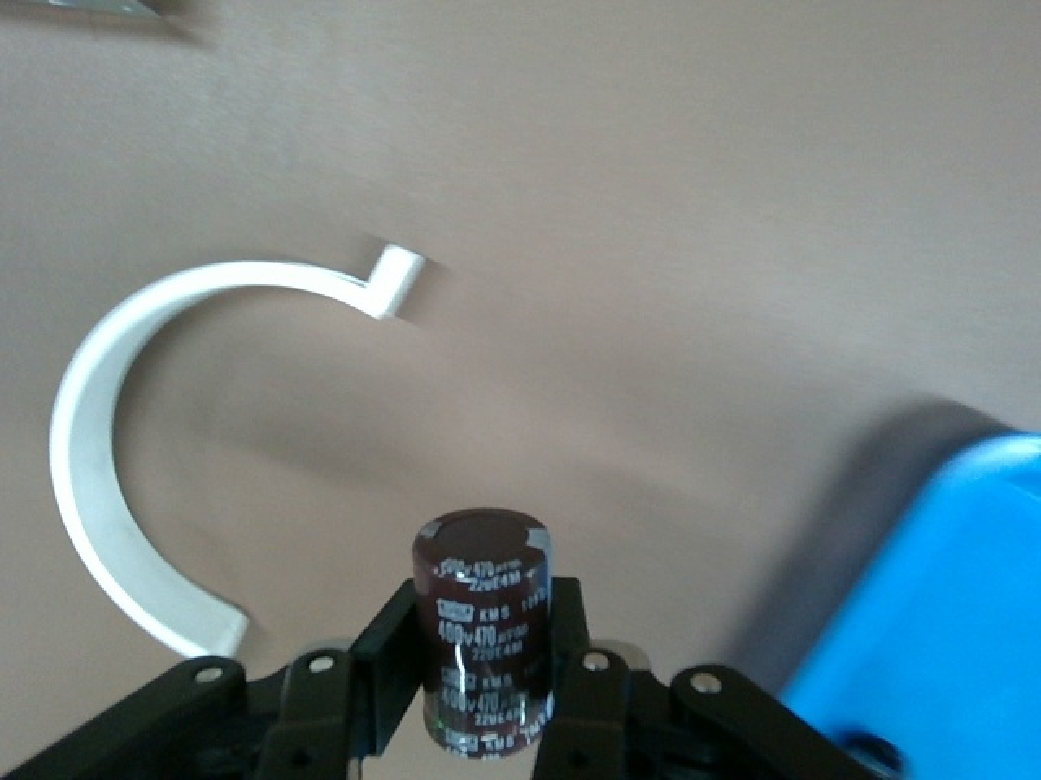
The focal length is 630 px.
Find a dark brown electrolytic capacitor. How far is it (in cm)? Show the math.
Pixel: (485, 616)
Edges: (425, 637), (549, 631)
Size in pixels = sqrt((549 - 425)^2 + (637 - 631)^2) = 124 px
Real size: about 2.6 cm
Depth = focal length * real size / size in pixels = 630 * 2.6 / 124 = 13.2 cm
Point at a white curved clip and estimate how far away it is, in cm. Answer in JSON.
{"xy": [90, 472], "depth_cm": 24.0}
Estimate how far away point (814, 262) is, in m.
0.24
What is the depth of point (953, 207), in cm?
23.2
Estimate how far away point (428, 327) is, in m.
0.24
